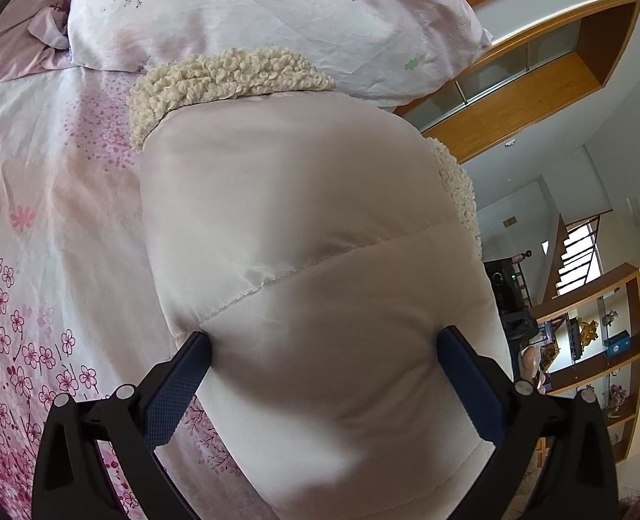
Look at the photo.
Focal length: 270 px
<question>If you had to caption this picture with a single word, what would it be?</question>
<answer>Bedding</answer>
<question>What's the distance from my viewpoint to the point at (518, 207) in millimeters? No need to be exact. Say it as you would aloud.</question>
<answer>Three thousand five hundred sixty-six millimetres.</answer>
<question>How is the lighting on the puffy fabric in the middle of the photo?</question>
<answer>It is softly lit, with gentle shadows falling across its middle and lower parts.</answer>
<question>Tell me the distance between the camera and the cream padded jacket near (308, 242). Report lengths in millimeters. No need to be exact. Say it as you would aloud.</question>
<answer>One hundred two millimetres.</answer>
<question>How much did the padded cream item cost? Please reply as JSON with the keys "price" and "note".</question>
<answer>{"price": null, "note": "The photo can't show what it cost."}</answer>
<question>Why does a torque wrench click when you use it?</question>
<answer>The click tells you that the fastener has reached the torque you set.</answer>
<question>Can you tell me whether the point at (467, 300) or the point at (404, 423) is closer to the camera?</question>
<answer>The point at (404, 423).</answer>
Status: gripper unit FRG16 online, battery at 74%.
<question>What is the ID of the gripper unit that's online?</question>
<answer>Gripper unit FRG16</answer>
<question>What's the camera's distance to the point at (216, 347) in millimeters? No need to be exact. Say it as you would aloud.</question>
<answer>One hundred three millimetres.</answer>
